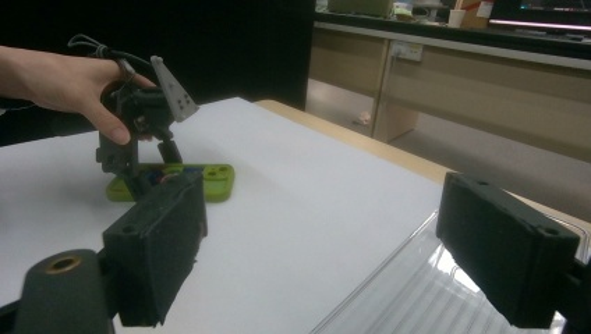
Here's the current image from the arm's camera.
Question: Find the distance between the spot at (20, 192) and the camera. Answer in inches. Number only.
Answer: 14.5

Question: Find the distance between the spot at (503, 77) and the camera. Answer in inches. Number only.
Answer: 53.7

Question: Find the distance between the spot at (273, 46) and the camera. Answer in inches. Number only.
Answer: 62.0

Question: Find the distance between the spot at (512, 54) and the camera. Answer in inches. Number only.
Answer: 50.2

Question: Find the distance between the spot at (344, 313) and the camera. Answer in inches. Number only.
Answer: 9.7

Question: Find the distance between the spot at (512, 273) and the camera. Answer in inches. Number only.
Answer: 2.9

